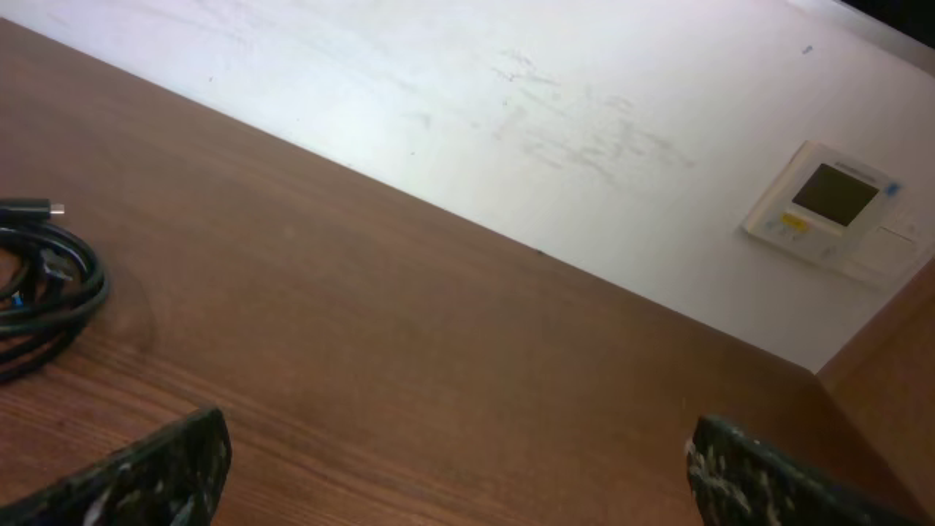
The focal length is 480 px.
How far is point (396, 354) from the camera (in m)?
0.364
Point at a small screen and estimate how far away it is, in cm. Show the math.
Pixel: (833, 205)
Edges: (825, 216), (847, 172)
Size in the image = sqrt((847 - 825)^2 + (216 - 172)^2) = 49 px
Real size ≈ 5.6 cm
Depth = focal length * real size / size in the image = 480 * 5.6 / 49 = 54.9 cm
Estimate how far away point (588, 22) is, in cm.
51.3
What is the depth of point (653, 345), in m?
0.549
